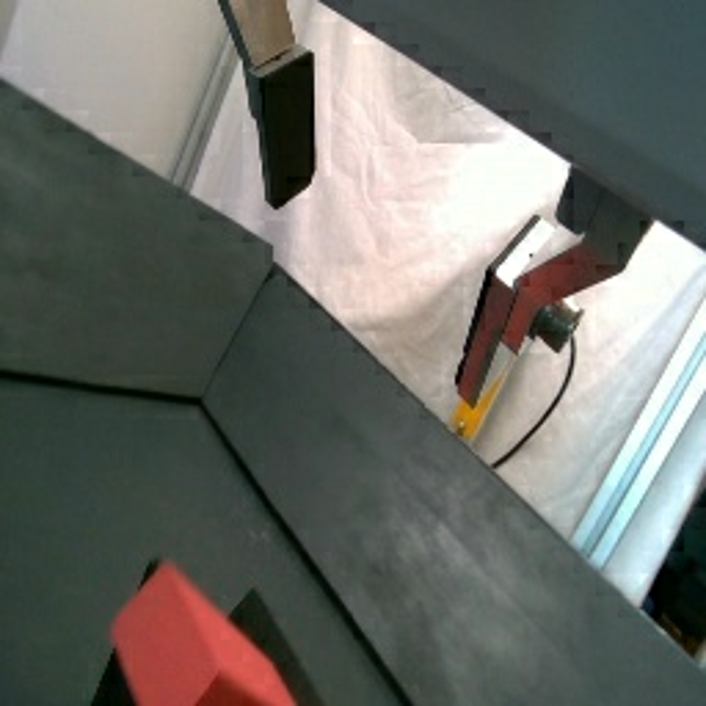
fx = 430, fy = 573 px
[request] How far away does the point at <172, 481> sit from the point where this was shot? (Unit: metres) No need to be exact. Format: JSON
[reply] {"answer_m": 0.41}
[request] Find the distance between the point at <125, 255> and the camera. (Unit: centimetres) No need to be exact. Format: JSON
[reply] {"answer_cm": 48}
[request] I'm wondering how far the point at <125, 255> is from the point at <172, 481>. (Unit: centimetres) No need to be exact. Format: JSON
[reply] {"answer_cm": 20}
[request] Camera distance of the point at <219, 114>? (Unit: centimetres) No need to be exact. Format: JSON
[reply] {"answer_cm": 96}
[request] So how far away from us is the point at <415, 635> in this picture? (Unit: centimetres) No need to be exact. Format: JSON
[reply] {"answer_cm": 39}
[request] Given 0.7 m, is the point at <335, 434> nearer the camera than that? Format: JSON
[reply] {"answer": true}
